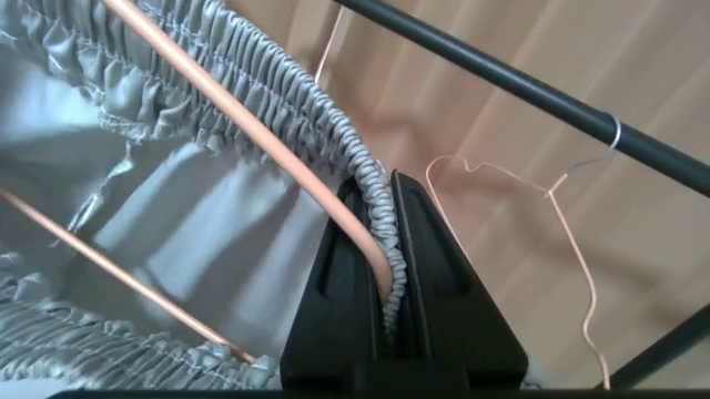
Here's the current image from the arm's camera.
Estimate how far from the lens point [602, 305] is. Tell me briefly. The camera sees point [602, 305] at a depth of 59.1 cm.
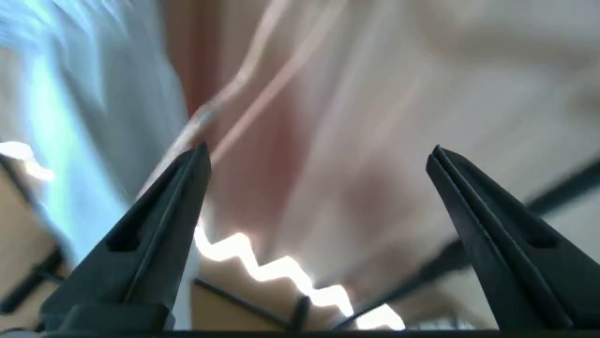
Estimate how far from the lens point [16, 282] is. Tell me briefly. The camera sees point [16, 282] at a depth of 83.2 cm.
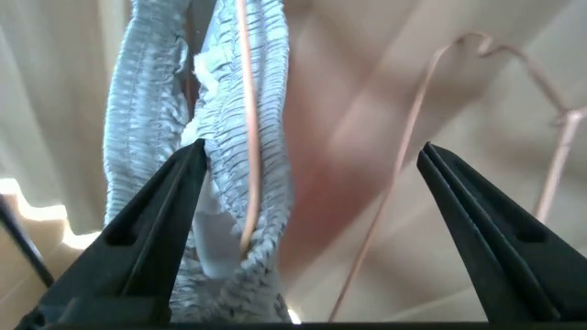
Estimate how far from the lens point [437, 135] is. Tell me briefly. The camera sees point [437, 135] at a depth of 35.0 cm.
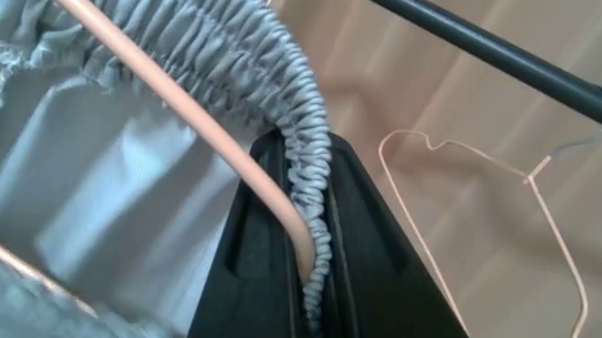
Estimate how far from the lens point [384, 106] is. Tell me briefly. The camera sees point [384, 106] at a depth of 57.5 cm.
